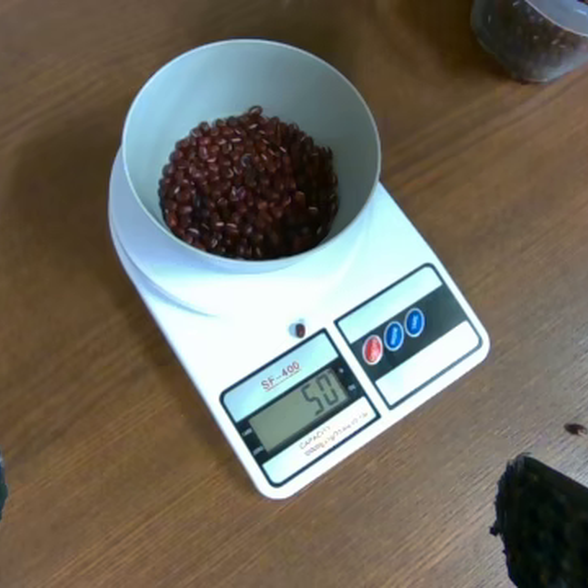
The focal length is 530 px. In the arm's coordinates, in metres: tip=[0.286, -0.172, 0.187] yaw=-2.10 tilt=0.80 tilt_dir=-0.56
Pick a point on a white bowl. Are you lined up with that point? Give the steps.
White bowl: pixel (229, 75)
Where the gripper would land if lowered vertically: (245, 483)
Error right in the picture ≈ -0.012 m
Error up in the picture ≈ 0.199 m
Picture right, in the arm's axes = (cos(yaw), sin(yaw)) = (cos(-2.10), sin(-2.10)) = (-0.505, -0.863)
Picture up, in the arm's axes = (-sin(yaw), cos(yaw)) = (0.863, -0.505)
Move = error right * picture right + error up * picture up = -0.012 * (-0.505, -0.863) + 0.199 * (0.863, -0.505) = (0.178, -0.090) m
New position = tip + move = (0.286, -0.172) + (0.178, -0.090) = (0.464, -0.262) m
Distance to move = sqrt(0.178^2 + (-0.090)^2) = 0.199 m
Lined up (within 0.02 m)? 0.199 >= 0.02, so no
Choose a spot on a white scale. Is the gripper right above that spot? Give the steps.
White scale: pixel (304, 394)
Where the gripper would land if lowered vertically: (245, 483)
Error right in the picture ≈ 0.031 m
Error up in the picture ≈ 0.045 m
Picture right, in the arm's axes = (cos(yaw), sin(yaw)) = (cos(-2.10), sin(-2.10)) = (-0.505, -0.863)
Picture up, in the arm's axes = (-sin(yaw), cos(yaw)) = (0.863, -0.505)
Move = error right * picture right + error up * picture up = 0.031 * (-0.505, -0.863) + 0.045 * (0.863, -0.505) = (0.023, -0.049) m
New position = tip + move = (0.286, -0.172) + (0.023, -0.049) = (0.309, -0.221) m
Distance to move = sqrt(0.023^2 + (-0.049)^2) = 0.054 m
Lined up (within 0.02 m)? 0.054 >= 0.02, so no
